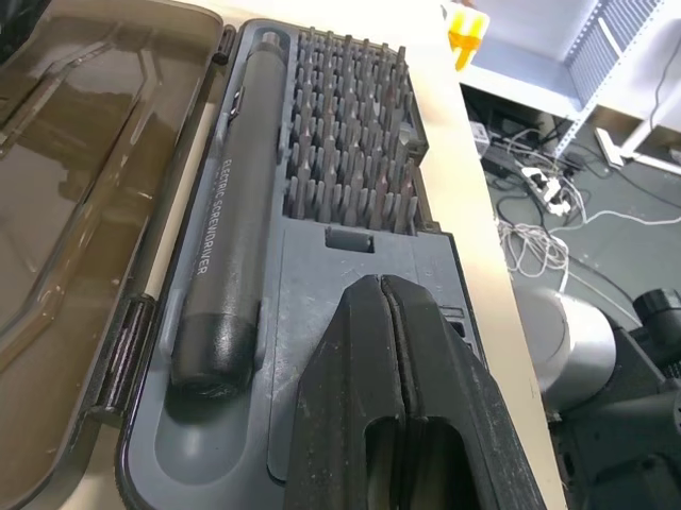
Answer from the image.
Query: Which sits closer to the camera, pixel (499, 256) or pixel (66, 224), in this frame? Tell me briefly.
Result: The nearer one is pixel (66, 224).
Query: Let me know the depth of the dark electric screwdriver near (229, 244). [cm] Tell me briefly.
Result: The depth is 9.8 cm.
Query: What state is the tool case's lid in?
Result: Open
Query: Tell me the distance from the viewpoint to pixel (367, 176). [cm] Tell me briefly.
Result: That's 13.9 cm.
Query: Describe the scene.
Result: A dark grey tool case lies on a pale wooden surface, holding an electric screwdriver and rows of metal bits, with a translucent brown lid to the left. Black gripper fingers reach in over the case from the bottom. To the right are a grey floor with tangled white and black cables, pale shelving and some silver and black equipment.
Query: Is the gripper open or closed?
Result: The gripper is closed, with its two black fingers pressed together.
